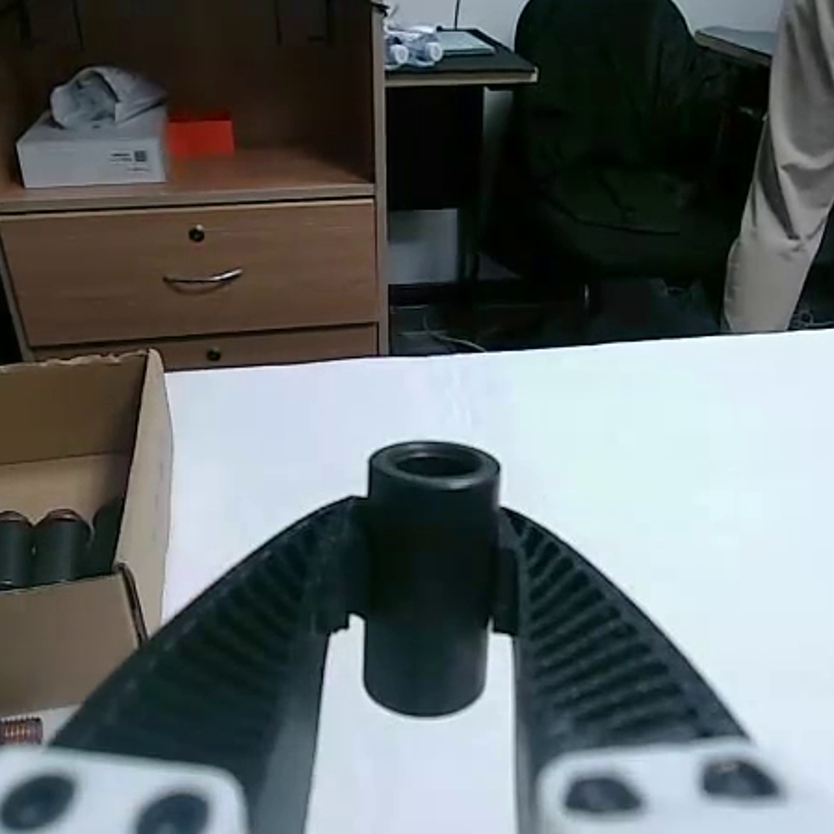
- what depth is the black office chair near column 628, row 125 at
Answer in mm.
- Its depth is about 1389 mm.
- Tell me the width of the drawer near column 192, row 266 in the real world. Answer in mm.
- I'd put it at 152 mm.
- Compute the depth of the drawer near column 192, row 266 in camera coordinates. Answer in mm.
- Close to 968 mm.
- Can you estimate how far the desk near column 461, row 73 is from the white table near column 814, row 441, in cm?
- roughly 95.4 cm
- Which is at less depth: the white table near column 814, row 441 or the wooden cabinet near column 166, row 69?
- The white table is closer.
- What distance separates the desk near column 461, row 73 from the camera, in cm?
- Somewhere near 119.1 cm.
